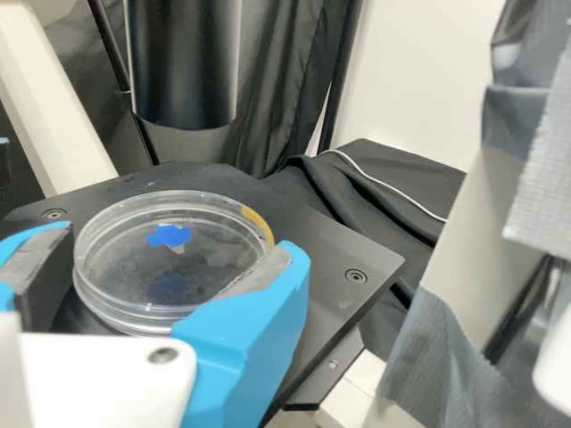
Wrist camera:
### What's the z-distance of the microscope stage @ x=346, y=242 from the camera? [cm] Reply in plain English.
Estimated at 24.8 cm.

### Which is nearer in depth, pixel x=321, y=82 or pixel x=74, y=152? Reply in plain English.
Pixel x=74, y=152 is closest.

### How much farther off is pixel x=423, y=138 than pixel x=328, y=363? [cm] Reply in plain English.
About 68.1 cm.

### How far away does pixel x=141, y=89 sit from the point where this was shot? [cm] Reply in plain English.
Roughly 16.2 cm.

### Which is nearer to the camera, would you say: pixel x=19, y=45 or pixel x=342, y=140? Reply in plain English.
It looks like pixel x=19, y=45 is nearer.

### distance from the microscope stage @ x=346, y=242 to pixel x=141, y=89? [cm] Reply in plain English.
The distance is about 14.8 cm.

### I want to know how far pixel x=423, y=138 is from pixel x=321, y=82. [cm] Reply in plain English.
They're about 29.7 cm apart.

